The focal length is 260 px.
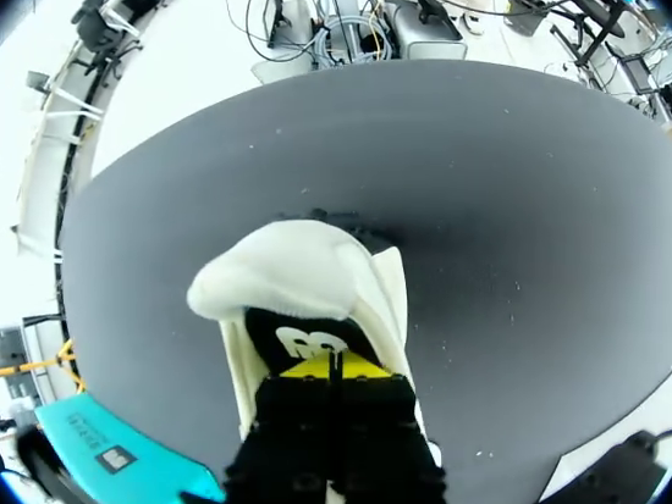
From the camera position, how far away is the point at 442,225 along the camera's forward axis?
16.5 centimetres

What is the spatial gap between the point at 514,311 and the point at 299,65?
0.937 metres

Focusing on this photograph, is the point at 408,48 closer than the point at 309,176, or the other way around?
the point at 309,176

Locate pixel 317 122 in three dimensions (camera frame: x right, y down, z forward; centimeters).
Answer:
(-1.5, -10.3, 18.6)

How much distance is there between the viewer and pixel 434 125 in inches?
6.62

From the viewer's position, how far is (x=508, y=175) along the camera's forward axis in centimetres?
15.6

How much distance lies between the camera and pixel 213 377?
0.648ft

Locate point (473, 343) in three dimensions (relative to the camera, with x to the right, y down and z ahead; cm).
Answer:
(9.9, 6.5, 15.7)

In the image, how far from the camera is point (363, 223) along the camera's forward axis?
0.176 m

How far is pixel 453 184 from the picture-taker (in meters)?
0.164

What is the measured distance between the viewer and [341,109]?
183 millimetres

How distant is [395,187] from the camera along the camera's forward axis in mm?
173

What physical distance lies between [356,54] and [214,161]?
911mm

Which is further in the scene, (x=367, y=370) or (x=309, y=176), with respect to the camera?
(x=309, y=176)

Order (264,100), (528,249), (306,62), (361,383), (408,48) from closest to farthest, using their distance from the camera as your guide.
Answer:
(361,383) → (528,249) → (264,100) → (408,48) → (306,62)

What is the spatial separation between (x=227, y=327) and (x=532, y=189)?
21.9 cm

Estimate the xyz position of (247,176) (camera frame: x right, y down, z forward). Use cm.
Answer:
(-7.2, -6.2, 19.6)

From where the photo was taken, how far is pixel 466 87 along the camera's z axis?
6.43 inches

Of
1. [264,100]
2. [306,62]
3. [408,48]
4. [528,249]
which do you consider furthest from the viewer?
[306,62]

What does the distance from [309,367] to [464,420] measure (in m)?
0.157

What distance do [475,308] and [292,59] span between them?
90.2 cm

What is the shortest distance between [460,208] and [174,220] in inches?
9.70

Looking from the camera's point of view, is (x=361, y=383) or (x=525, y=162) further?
(x=525, y=162)
